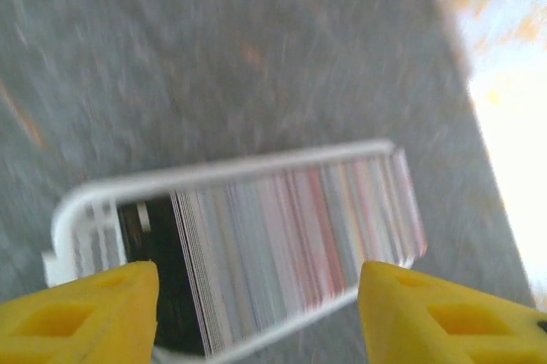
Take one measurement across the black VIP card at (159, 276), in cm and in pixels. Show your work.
Physical size ≈ 8.1 cm
Opposite edges: (143, 202), (176, 351)
Size in pixels = √((176 − 143)² + (351 − 202)²) = 153 px
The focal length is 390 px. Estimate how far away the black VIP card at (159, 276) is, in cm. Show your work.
Distance from the camera = focal length × physical size ÷ size in pixels = 390 × 8.1 ÷ 153 = 20.6 cm
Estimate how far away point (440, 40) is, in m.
0.507
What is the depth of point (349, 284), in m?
0.254
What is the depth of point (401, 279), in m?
0.080
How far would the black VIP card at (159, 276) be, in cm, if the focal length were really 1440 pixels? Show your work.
Distance from the camera = focal length × physical size ÷ size in pixels = 1440 × 8.1 ÷ 153 = 76.2 cm
